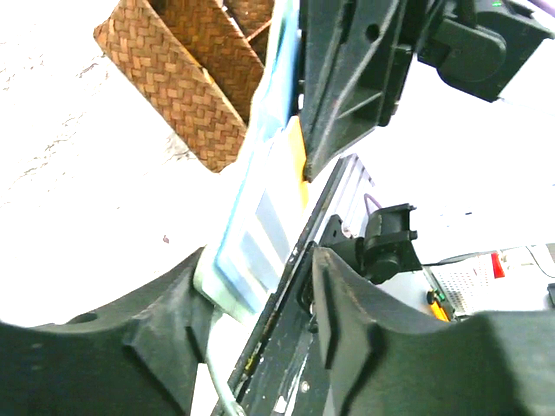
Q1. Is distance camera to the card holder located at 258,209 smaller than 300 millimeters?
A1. Yep.

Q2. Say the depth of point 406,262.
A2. Roughly 427 millimeters.

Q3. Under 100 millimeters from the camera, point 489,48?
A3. Nope.

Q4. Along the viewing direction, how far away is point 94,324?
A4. Roughly 65 millimeters.

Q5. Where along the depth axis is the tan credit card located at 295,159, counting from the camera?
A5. Roughly 164 millimeters.

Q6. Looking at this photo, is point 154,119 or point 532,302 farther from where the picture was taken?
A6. Point 532,302.

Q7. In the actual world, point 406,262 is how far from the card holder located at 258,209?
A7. Roughly 341 millimeters.

